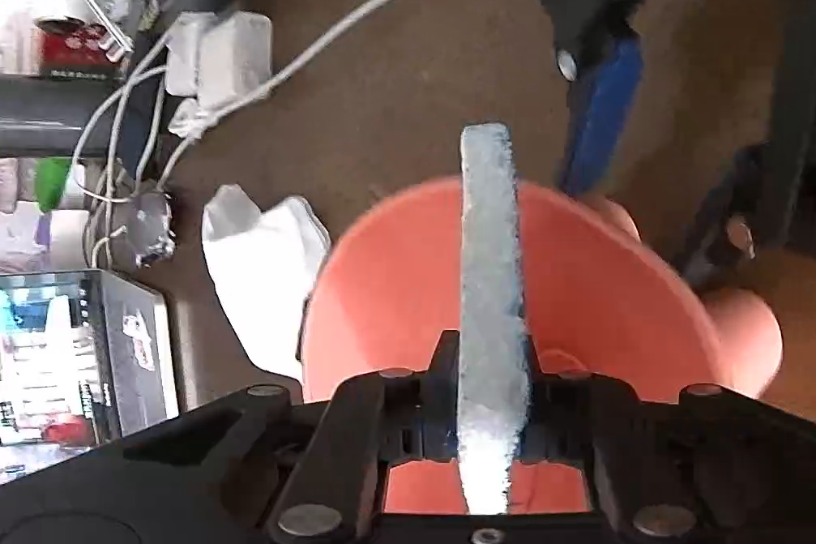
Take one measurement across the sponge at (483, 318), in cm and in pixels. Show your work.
Real span ~ 1.1 cm
Endpoints: (459, 318), (524, 319)
Apparent span = sqrt((524 - 459)**2 + (319 - 318)**2) = 65 px
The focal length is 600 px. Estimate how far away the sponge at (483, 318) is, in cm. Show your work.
Depth = focal length * real span / apparent span = 600 * 1.1 / 65 = 10.2 cm
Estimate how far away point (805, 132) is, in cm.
10.2
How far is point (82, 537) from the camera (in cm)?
4.6
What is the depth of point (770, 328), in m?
0.162
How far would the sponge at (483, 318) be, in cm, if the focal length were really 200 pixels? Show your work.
Depth = focal length * real span / apparent span = 200 * 1.1 / 65 = 3.4 cm
